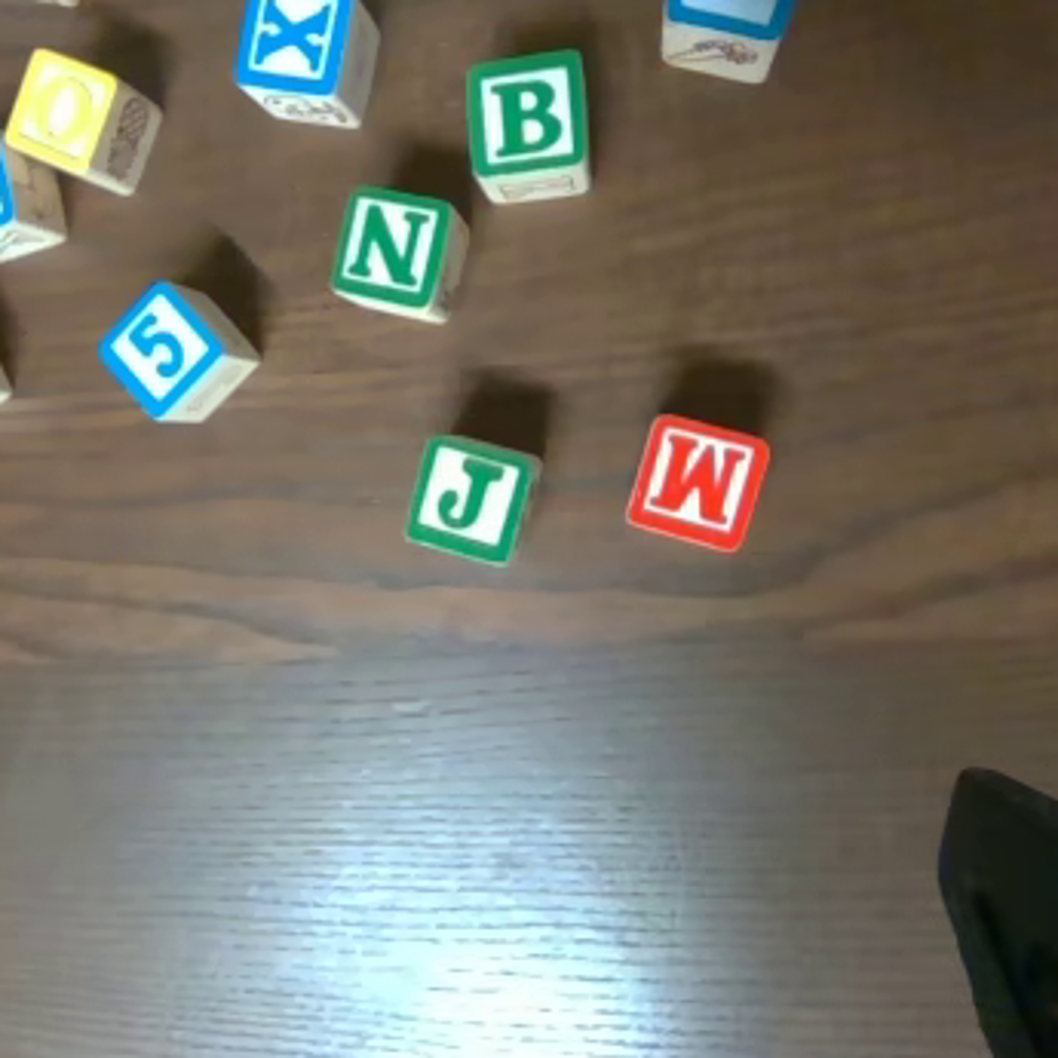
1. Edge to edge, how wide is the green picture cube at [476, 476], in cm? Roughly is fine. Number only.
3
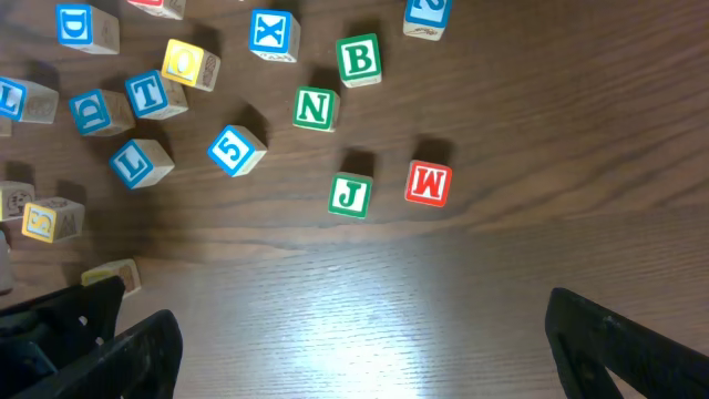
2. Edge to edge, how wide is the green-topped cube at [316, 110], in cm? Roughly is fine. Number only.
3
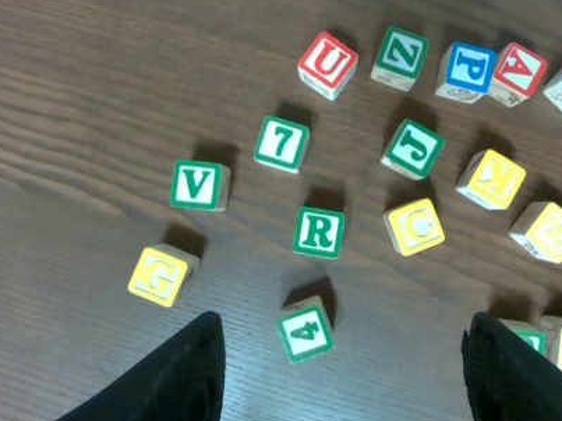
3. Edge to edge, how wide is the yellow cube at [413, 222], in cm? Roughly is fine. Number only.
3
